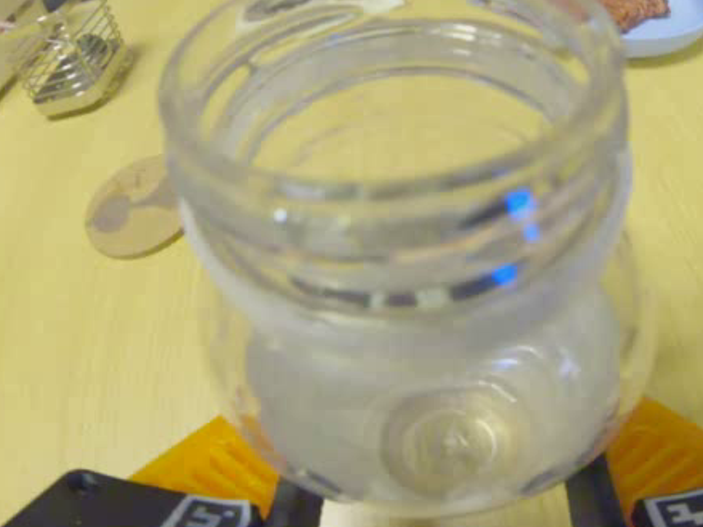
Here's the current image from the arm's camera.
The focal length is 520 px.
point (x=85, y=207) camera range (centimetres)	31.5
depth of point (x=655, y=282) (centimetres)	20.7
camera distance difference point (x=156, y=28) vs point (x=52, y=20) (centimetres)	12.6
point (x=607, y=465) z-depth (centimetres)	9.4
estimated 3D distance, point (x=607, y=465) to point (x=37, y=23) (centimetres)	46.4
point (x=678, y=39) camera distance (centimetres)	26.2
point (x=37, y=23) camera range (centimetres)	32.5
real distance point (x=156, y=28) to point (x=85, y=207) (centimetres)	26.8
